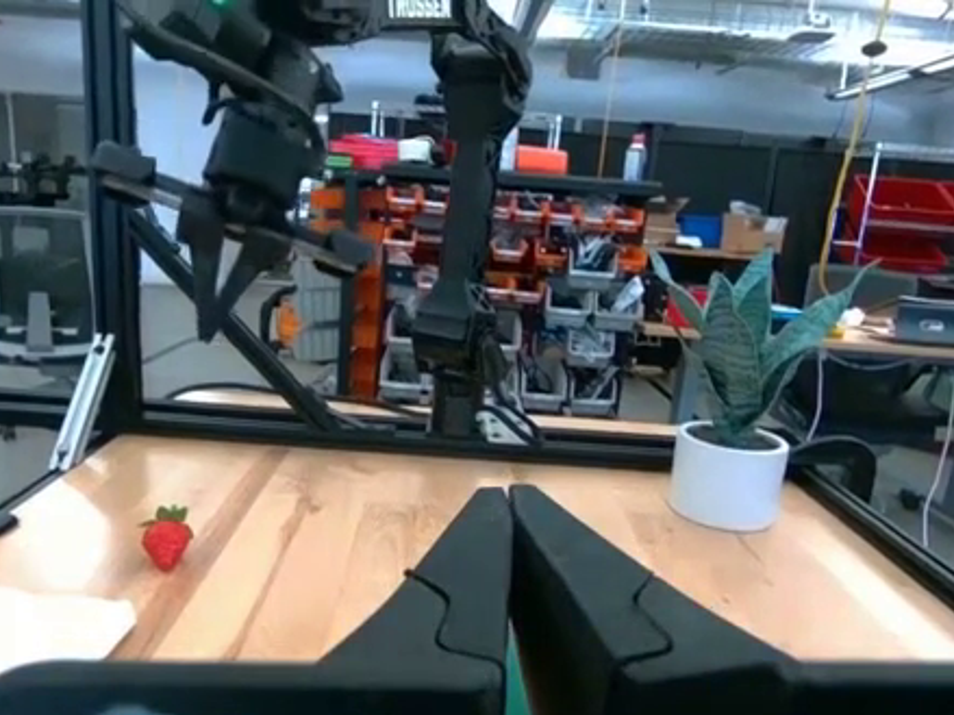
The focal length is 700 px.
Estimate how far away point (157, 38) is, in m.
0.405
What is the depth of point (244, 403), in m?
0.821
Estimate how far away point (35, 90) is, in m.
4.249
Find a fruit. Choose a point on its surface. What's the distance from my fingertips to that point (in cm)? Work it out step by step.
Where the fingertips would meet: at (505, 514), depth ≈ 10.9 cm
Fruit: at (168, 535), depth ≈ 49.4 cm
Forward = object depth - fingertip depth = 49.4 - 10.9 = 38.5 cm
Right of the fingertips ≈ -20.0 cm
Down from the fingertips ≈ 8.1 cm
Total distance = √(forward² + right² + down²) = √(38.5² + (-20.0)² + 8.1²) = 44.1 cm
